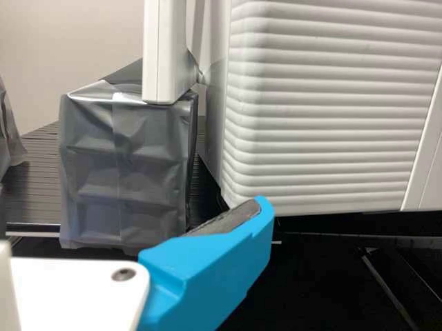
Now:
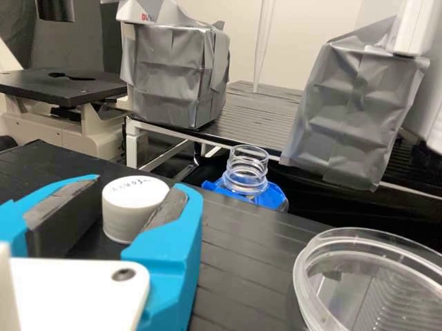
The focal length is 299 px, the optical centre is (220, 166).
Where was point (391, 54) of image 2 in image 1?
[146, 103]
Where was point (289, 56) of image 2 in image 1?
hidden
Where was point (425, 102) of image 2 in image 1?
[215, 144]
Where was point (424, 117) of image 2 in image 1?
[216, 162]
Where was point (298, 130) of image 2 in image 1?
[69, 206]
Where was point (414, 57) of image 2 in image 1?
[170, 104]
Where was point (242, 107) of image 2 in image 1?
hidden
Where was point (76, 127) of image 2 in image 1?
out of view
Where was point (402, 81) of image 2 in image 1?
[168, 132]
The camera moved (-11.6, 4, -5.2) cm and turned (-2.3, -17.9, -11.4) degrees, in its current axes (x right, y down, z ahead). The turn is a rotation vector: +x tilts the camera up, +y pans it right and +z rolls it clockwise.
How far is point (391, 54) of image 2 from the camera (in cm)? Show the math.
Match in image 1: (146, 103)
Lens distortion: small
Without the rotation = (146, 103) rotated by (2.3, 17.9, 11.4) degrees = (255, 88)
Shift in x = 255 − 391 = -136 px
Pixels from centre = 255 − 220 = 35 px
Depth = (focal length × move right − pixels from centre × move ahead) ÷ shift = (299 × (-11.6) − 35 × (-5.2)) ÷ (-136) = (-3468.4 − (-182)) ÷ (-136) = -3286.4 ÷ (-136) = 24.2 cm
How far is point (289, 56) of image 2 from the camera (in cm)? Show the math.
Match in image 1: hidden, so can't triangulate
Depth ≈ 83.3 cm
